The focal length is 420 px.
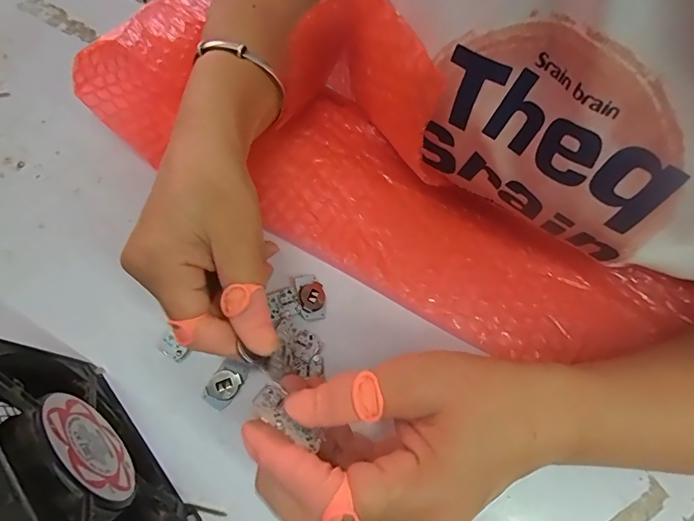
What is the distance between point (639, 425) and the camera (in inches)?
7.67

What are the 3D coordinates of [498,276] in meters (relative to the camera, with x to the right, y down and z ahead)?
(0.098, 0.011, 0.281)

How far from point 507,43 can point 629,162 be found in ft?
0.25

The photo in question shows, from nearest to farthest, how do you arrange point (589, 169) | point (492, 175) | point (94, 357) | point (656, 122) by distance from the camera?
point (656, 122) → point (589, 169) → point (492, 175) → point (94, 357)

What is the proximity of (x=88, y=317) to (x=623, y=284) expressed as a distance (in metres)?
0.35

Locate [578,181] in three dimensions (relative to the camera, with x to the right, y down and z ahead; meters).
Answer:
(0.108, -0.037, 0.203)

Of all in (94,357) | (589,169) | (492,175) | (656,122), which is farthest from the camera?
(94,357)

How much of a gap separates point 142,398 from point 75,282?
0.10 metres

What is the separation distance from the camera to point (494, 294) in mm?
274

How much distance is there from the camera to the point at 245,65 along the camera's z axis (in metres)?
0.26

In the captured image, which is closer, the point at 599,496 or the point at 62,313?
the point at 599,496

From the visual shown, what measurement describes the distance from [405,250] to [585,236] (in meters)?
0.10

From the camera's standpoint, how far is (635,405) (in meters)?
0.19

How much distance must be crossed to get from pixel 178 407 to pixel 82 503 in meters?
0.10

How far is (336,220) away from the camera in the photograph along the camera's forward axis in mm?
280

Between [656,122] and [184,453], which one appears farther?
[184,453]

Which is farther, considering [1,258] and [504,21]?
[1,258]

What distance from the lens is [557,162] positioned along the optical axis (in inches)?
8.11

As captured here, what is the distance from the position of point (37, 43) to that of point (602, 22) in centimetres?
41.6

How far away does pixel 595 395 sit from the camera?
19.1 centimetres

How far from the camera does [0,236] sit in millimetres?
293

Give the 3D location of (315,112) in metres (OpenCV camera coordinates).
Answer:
(-0.024, -0.114, 0.326)

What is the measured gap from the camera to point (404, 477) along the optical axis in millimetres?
163
